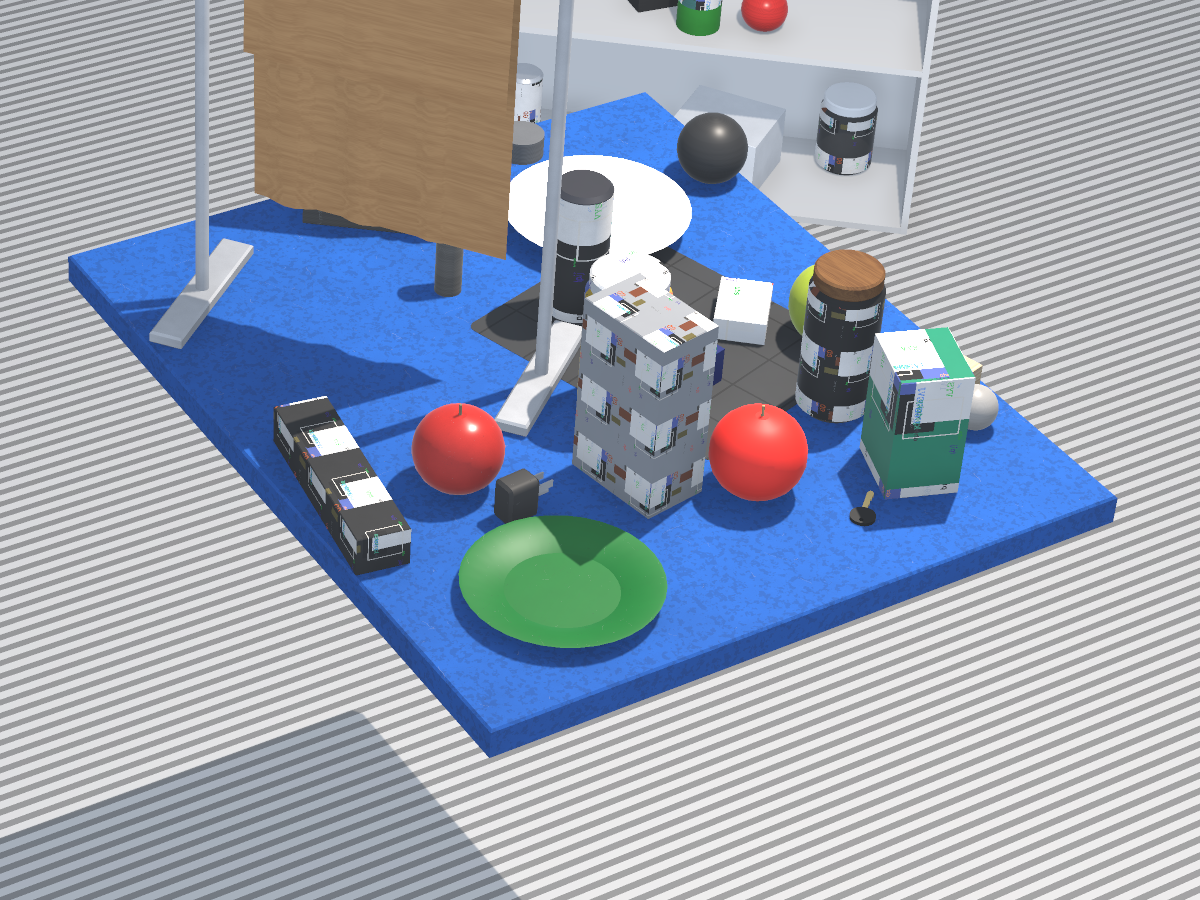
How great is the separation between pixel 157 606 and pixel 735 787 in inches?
28.73

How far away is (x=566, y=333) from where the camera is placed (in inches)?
123.84

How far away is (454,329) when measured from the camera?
3161 millimetres

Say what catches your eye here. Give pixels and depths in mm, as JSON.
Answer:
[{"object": "jar", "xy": [840, 335], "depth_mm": 3024}, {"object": "can", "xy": [580, 238], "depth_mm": 3117}]

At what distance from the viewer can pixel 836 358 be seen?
3.039m

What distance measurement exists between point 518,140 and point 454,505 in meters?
0.532

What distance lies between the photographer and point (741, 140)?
3343mm

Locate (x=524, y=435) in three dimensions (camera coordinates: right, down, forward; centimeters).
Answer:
(-6.4, -1.2, 303.9)

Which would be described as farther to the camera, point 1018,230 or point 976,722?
point 1018,230

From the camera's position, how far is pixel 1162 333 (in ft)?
15.933

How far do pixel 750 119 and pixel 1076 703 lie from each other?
3.805ft

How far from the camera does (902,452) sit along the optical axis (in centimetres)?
297.8

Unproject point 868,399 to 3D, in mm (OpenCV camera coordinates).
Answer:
(225, -42, 3024)

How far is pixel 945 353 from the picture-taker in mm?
2972

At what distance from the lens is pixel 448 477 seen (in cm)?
293.5

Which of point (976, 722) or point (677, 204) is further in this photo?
point (976, 722)

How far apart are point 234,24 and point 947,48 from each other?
1.068 meters

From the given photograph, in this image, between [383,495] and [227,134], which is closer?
[383,495]
